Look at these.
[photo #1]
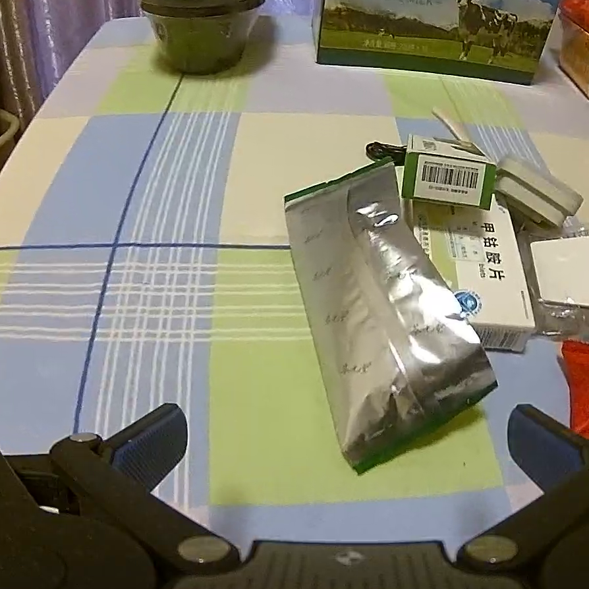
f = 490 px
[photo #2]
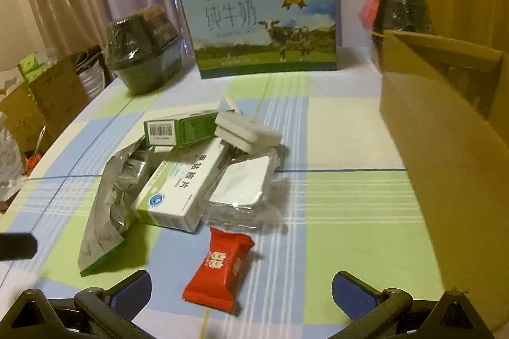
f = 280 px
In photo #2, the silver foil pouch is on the left.
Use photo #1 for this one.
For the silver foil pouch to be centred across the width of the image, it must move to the left.
